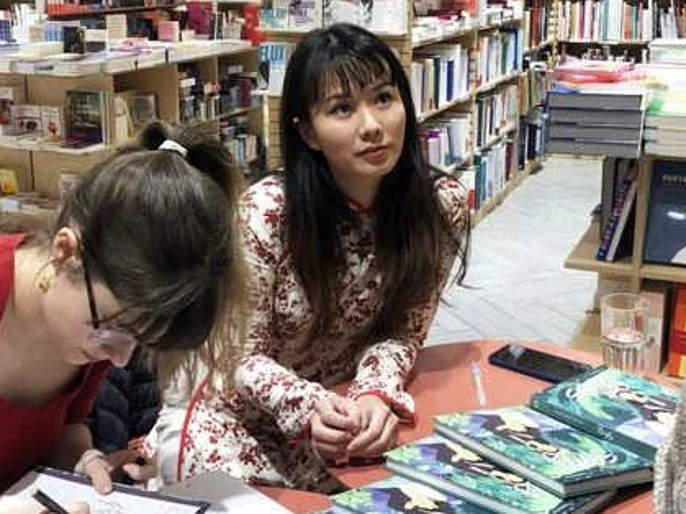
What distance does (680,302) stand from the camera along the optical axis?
308 centimetres

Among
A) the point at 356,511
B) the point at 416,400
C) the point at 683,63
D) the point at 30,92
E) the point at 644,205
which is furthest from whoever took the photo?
the point at 30,92

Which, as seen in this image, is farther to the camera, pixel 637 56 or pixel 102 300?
pixel 637 56

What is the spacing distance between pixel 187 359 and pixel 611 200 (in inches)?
83.5

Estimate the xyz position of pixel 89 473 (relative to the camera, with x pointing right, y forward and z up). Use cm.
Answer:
(-38, 145, -33)

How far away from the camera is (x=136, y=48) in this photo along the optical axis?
5557mm

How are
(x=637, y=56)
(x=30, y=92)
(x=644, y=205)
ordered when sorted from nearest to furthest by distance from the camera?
(x=644, y=205), (x=30, y=92), (x=637, y=56)

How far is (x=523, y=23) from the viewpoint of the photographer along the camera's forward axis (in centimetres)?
674

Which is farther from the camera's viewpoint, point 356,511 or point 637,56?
point 637,56

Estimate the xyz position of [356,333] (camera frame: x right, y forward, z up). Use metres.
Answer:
(0.03, 2.02, -0.16)

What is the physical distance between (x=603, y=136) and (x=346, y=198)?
122 cm

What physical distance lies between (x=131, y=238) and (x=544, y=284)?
3.63 meters

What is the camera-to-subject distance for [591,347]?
3.36 metres

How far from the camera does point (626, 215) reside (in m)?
3.10

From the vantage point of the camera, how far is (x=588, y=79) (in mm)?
3069

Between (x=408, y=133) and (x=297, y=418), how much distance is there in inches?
27.3

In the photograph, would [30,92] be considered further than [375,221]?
Yes

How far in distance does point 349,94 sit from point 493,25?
4.28 metres

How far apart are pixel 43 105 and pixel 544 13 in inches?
162

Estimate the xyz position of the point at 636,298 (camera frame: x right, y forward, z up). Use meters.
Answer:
(0.64, 2.02, -0.09)

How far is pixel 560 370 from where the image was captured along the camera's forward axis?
5.92 ft

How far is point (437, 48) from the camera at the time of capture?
5220 mm

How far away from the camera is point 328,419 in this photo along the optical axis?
1.60 m
